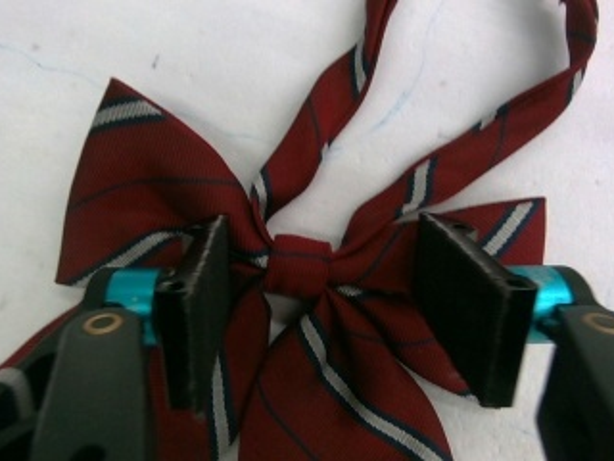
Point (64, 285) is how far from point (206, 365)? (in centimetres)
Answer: 6.8
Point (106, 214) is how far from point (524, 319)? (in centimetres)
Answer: 8.6
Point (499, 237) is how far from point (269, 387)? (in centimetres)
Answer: 6.0
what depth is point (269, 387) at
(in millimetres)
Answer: 93
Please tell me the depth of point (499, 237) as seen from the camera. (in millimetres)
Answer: 93
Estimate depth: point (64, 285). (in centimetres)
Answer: 11.6
